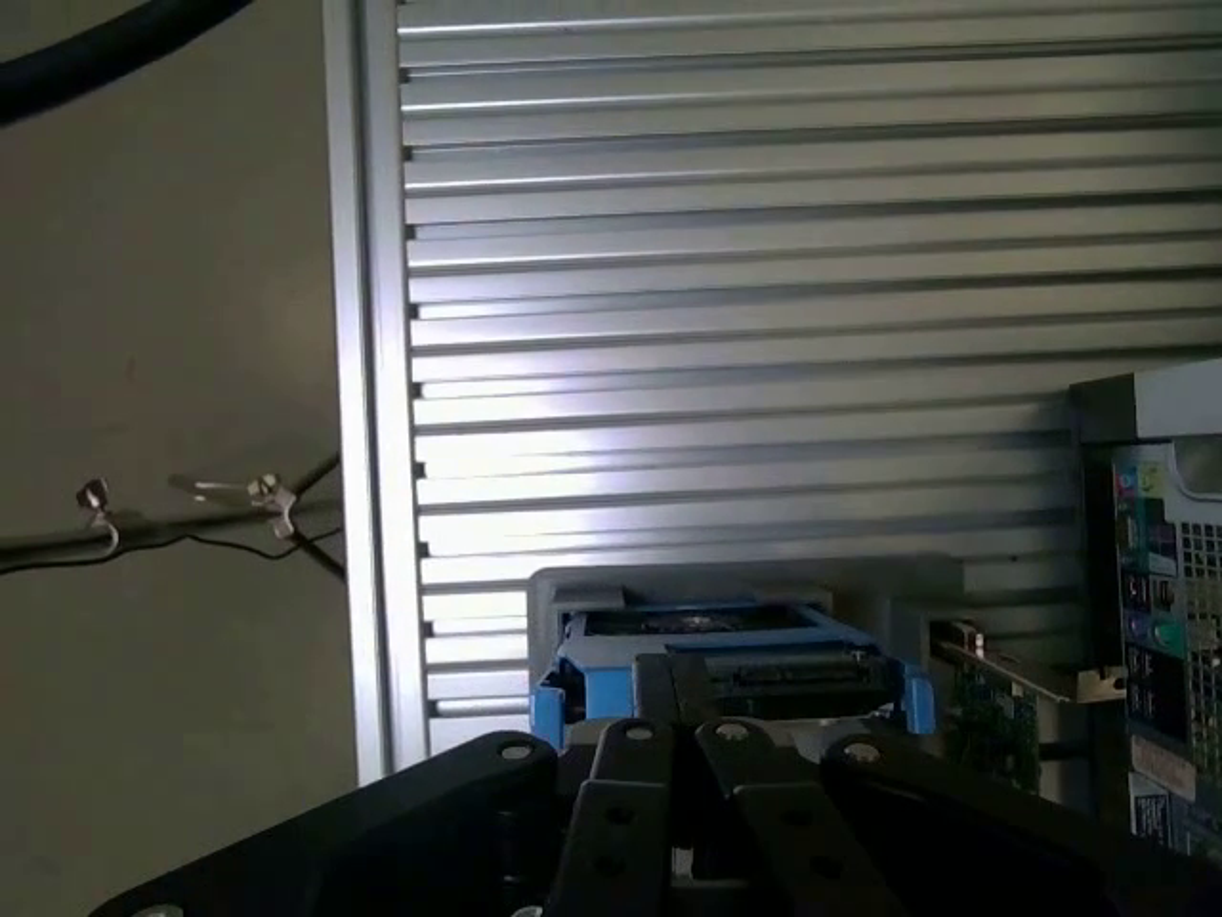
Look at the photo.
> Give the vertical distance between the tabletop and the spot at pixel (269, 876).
Its height is 0.304 m.
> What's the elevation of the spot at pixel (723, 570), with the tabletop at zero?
Its height is 0.000 m.
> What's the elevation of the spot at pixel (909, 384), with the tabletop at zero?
Its height is 0.000 m.
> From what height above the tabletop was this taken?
The camera is at 0.380 m.
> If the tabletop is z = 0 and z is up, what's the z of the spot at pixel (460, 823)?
It's 0.286 m up.
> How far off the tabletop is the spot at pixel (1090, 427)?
It's 0.026 m up.
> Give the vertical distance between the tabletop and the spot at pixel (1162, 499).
Its height is 0.050 m.
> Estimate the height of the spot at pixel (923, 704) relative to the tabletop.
It's 0.166 m up.
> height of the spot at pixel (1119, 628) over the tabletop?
Its height is 0.018 m.
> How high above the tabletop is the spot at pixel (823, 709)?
Its height is 0.157 m.
